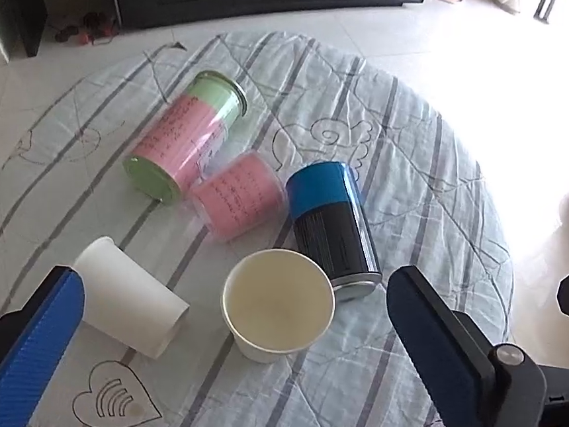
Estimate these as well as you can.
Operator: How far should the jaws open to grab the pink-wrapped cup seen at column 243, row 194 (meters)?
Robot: about 0.073 meters
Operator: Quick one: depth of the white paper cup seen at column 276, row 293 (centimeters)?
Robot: about 25.6 centimeters
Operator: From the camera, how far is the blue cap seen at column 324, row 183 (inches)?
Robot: about 13.3 inches
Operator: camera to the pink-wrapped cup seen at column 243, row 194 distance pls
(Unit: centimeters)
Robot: about 34.2 centimeters
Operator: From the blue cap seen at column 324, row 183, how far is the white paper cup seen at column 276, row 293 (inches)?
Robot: about 4.6 inches
